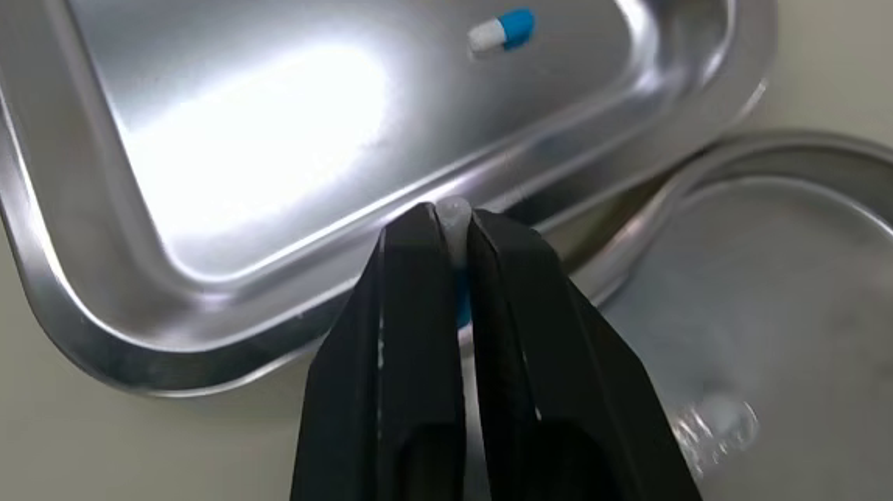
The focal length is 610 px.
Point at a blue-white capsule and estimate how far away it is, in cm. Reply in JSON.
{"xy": [506, 30], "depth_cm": 18.1}
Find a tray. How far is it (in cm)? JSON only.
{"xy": [206, 145], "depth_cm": 18.0}
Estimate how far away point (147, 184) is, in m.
0.177
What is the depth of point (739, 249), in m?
0.160
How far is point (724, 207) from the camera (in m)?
0.162
